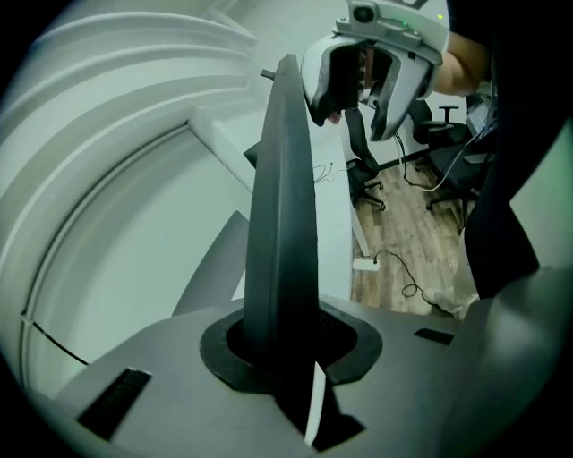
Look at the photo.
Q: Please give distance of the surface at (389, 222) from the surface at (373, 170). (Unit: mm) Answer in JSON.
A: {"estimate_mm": 641}
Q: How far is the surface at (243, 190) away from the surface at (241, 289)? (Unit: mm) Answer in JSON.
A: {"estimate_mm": 891}
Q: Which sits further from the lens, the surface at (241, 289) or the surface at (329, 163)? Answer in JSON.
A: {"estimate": "surface at (329, 163)"}
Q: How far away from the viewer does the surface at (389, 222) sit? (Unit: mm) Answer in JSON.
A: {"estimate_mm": 1349}
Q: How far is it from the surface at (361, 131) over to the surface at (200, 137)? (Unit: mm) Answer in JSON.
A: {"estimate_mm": 1542}
